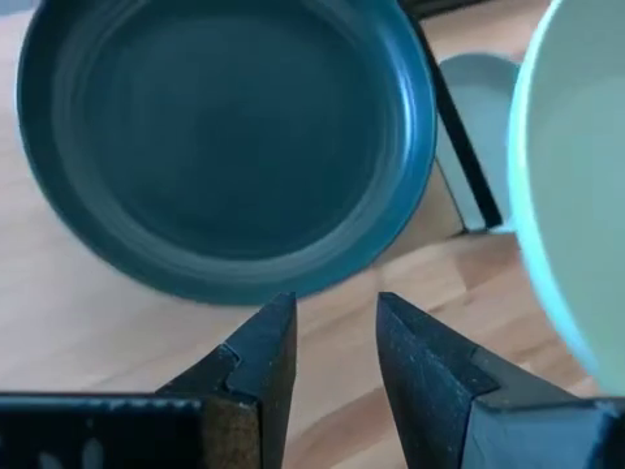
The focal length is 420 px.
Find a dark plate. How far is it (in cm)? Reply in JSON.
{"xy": [225, 137], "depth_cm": 21.5}
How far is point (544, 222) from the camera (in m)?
0.133
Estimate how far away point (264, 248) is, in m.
0.207
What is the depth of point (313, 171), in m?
0.221
